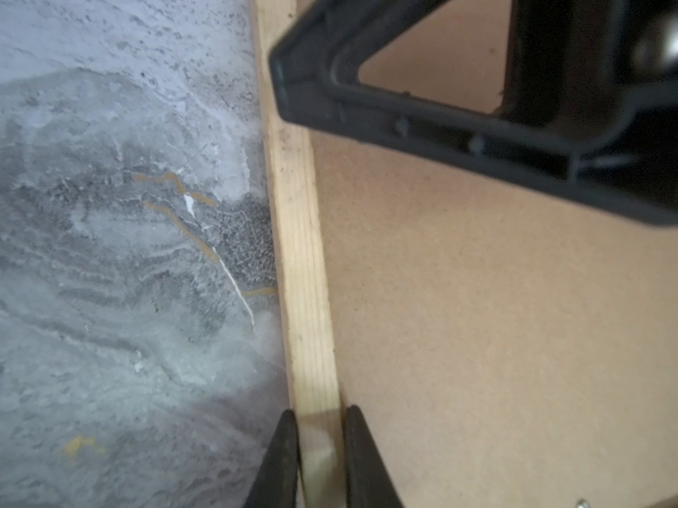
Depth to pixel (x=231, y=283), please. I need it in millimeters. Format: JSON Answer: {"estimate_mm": 102}
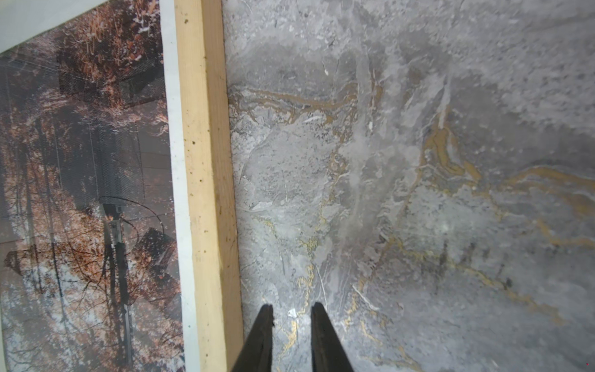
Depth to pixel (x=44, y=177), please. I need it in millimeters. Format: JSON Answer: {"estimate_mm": 197}
